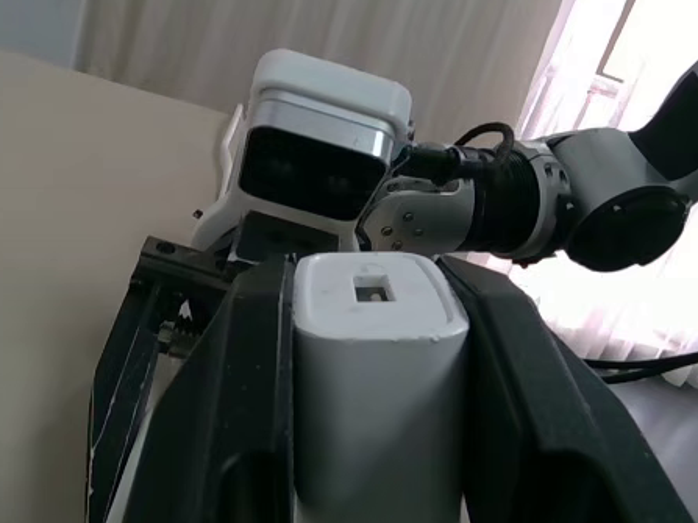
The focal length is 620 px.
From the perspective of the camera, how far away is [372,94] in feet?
0.584

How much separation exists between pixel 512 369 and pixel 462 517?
1.29 inches

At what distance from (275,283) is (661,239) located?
30.4 cm

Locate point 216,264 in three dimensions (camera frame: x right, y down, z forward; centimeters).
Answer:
(-4.3, 0.1, 19.4)

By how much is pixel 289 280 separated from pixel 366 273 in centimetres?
1.1

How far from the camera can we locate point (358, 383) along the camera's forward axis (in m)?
0.073

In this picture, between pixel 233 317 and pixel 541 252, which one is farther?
pixel 541 252

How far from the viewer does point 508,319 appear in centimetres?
7.6

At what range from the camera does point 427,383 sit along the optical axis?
0.241 feet

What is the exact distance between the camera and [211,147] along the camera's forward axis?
0.527m

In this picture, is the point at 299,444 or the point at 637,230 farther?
the point at 637,230

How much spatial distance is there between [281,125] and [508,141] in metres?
0.198

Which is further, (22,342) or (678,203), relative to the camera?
(678,203)

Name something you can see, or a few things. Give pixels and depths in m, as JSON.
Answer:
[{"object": "charger", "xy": [369, 367], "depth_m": 0.072}]

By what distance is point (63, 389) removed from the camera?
0.200m

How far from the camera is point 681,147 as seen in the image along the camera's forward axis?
0.322 metres

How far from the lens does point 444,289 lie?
84 mm

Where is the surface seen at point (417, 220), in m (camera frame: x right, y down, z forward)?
(0.035, -0.021, 0.319)
